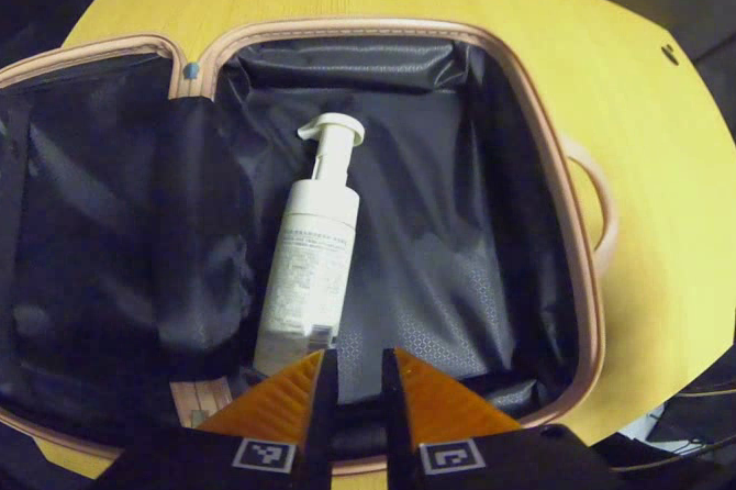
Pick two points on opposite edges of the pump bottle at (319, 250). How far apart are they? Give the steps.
Physical size ≈ 4.5 cm
Edges: (276, 242), (352, 256)
Apparent size = √((352 - 276)² + (256 - 242)²) = 77 px
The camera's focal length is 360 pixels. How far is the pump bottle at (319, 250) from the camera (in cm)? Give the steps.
Depth = focal length × physical size / apparent size = 360 × 4.5 / 77 = 21.0 cm
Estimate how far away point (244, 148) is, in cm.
23.8
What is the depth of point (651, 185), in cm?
33.3
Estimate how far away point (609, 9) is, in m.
0.46
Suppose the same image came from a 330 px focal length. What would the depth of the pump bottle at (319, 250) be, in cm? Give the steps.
Depth = focal length × physical size / apparent size = 330 × 4.5 / 77 = 19.3 cm
